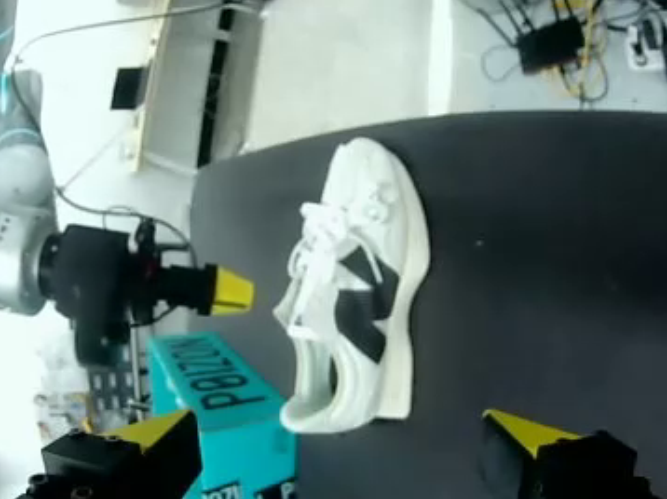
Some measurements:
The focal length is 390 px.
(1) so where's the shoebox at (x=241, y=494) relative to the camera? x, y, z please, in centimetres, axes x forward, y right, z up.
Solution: (52.1, -15.1, -34.3)
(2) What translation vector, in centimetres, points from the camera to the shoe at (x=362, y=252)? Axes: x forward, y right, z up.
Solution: (34.8, 2.0, 1.6)
